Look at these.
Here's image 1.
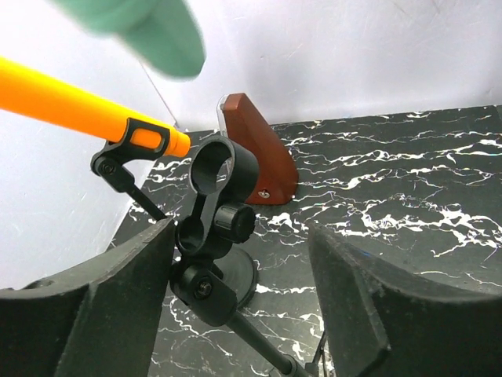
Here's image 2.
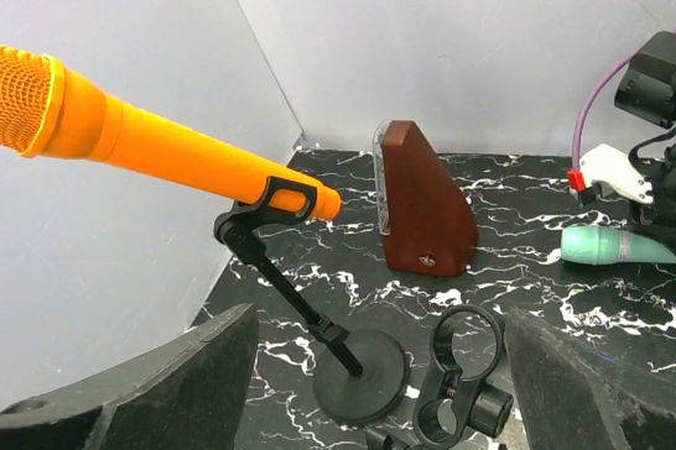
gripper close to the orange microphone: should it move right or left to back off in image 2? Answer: Right.
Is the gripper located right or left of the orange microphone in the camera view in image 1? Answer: Right.
